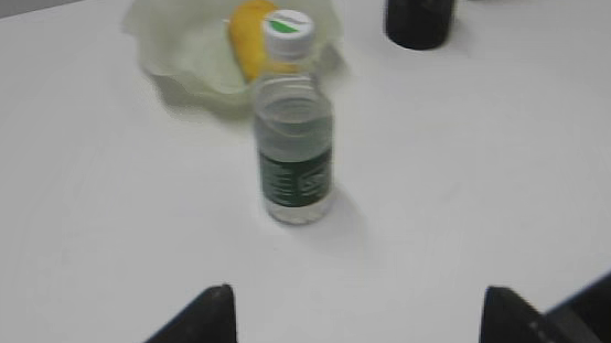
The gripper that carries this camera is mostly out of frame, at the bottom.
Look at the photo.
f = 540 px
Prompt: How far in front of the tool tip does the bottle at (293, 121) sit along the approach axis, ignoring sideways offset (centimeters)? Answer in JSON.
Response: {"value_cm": 24.8}

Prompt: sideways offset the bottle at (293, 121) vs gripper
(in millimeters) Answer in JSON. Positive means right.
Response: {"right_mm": -37}

